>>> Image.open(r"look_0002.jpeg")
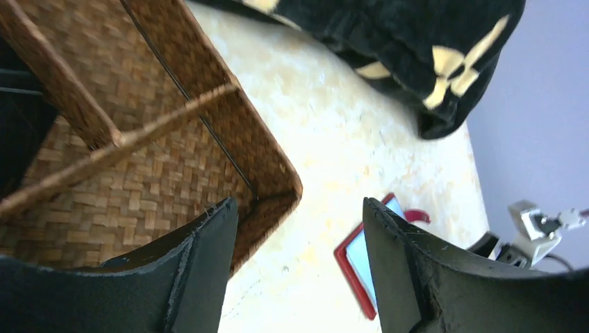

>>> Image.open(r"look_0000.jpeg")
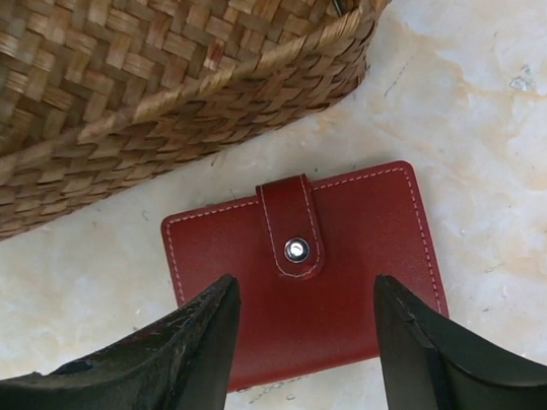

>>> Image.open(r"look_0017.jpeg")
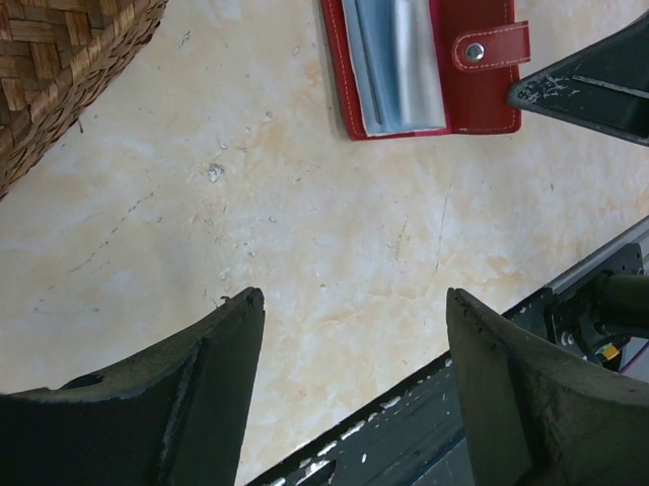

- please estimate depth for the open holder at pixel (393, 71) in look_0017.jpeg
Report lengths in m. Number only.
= 0.242
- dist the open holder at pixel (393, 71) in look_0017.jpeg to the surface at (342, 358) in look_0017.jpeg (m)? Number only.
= 0.171
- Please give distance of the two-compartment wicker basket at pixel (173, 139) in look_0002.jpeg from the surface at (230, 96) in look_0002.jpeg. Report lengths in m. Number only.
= 0.070
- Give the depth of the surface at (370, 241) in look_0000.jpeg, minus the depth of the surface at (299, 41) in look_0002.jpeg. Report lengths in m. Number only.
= -0.234
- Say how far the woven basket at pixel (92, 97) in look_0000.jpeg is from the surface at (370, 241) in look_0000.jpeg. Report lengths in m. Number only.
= 0.133
